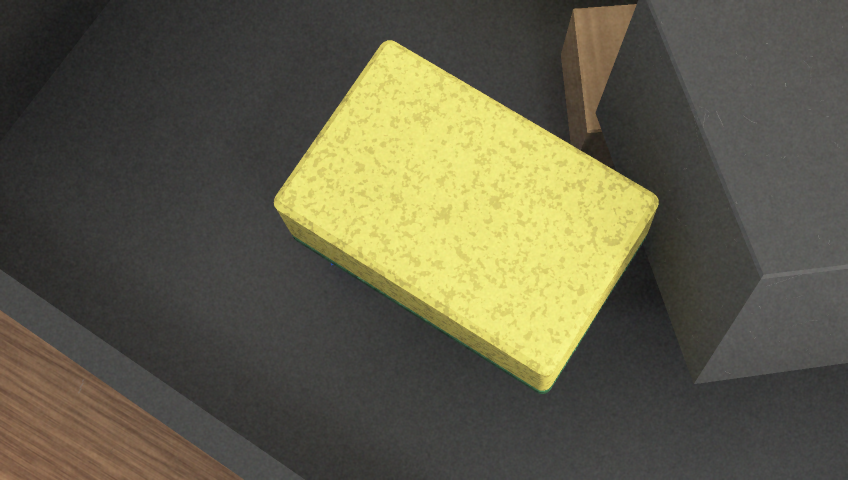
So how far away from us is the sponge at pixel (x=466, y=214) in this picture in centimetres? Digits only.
38.0
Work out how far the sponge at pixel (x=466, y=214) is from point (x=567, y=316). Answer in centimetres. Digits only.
4.0
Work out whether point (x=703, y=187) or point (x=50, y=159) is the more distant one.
point (x=50, y=159)
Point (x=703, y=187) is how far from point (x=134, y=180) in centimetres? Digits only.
21.7
